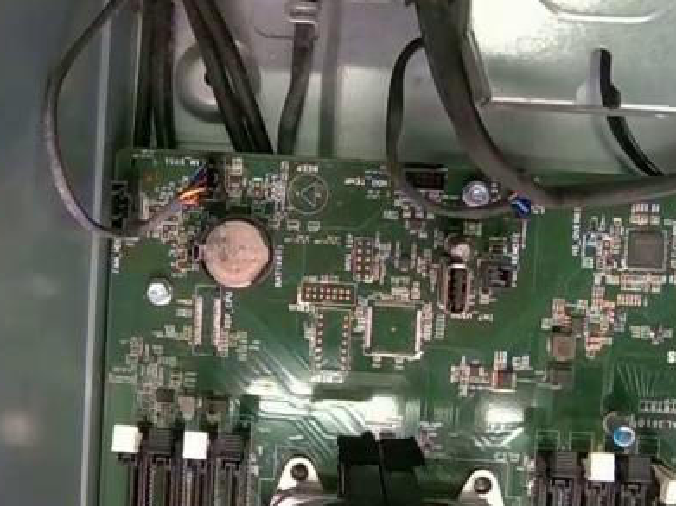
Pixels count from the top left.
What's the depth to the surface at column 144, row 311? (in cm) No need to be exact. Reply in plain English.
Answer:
In camera coordinates, the surface at column 144, row 311 has a depth of 21 centimeters.
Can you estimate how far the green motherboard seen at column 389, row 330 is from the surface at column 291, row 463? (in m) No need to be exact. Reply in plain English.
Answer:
The distance separating the surface at column 291, row 463 and the green motherboard seen at column 389, row 330 is roughly 0.05 meters.
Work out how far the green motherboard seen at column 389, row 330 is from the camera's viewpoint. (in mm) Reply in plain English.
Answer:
Looking through the camera, the green motherboard seen at column 389, row 330 is about 211 millimeters away.
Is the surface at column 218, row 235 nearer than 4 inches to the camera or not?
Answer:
no
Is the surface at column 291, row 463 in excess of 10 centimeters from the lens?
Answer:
yes
